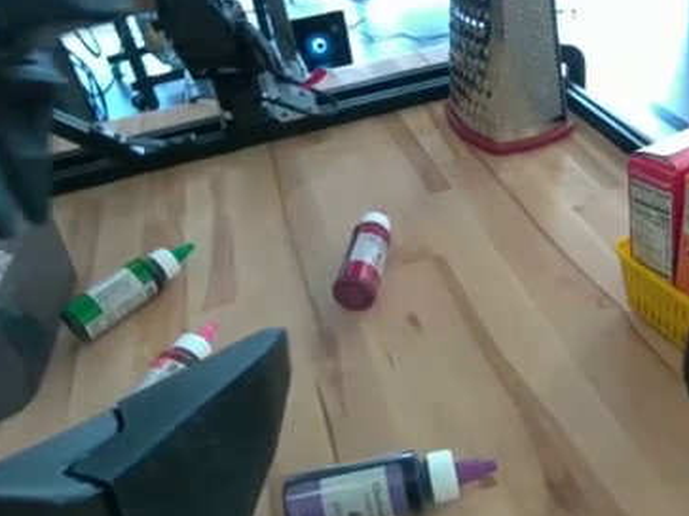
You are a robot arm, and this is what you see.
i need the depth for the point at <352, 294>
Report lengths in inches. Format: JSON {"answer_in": 19.3}
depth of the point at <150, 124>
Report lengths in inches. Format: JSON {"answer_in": 33.3}
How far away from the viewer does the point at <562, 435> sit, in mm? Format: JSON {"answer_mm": 371}
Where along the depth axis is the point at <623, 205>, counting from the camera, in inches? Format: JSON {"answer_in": 21.1}
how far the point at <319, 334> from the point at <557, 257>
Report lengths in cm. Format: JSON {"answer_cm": 20.5}
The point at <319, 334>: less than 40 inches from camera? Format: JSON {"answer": true}
